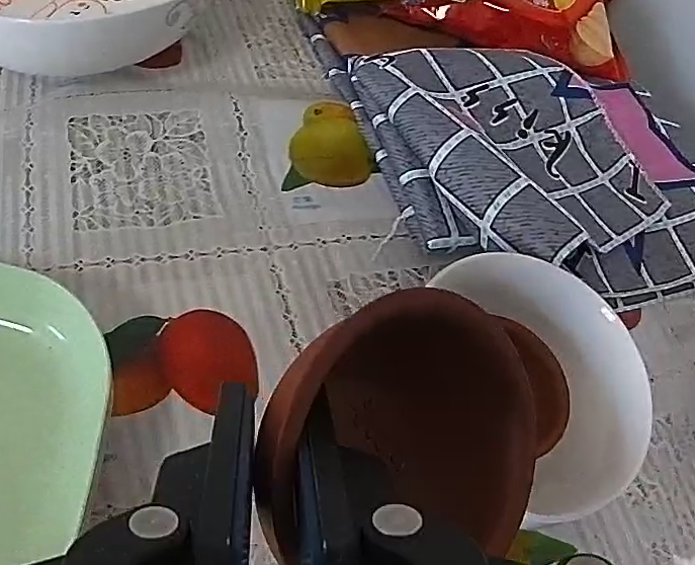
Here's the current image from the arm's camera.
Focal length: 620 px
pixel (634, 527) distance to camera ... 28.3 cm
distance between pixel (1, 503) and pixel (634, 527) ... 29.5 cm
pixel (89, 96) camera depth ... 33.5 cm
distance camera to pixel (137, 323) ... 27.4 cm
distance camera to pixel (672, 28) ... 55.2 cm
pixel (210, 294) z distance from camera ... 29.4 cm
